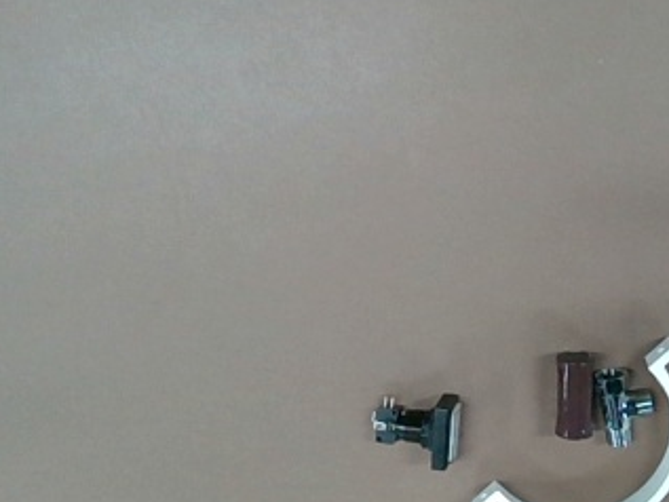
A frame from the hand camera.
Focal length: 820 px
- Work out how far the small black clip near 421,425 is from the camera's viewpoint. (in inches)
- around 23.7 in
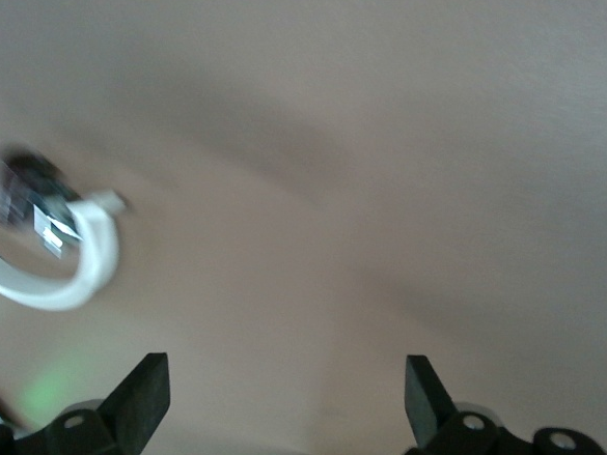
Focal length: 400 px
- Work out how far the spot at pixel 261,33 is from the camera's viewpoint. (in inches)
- around 9.4 in
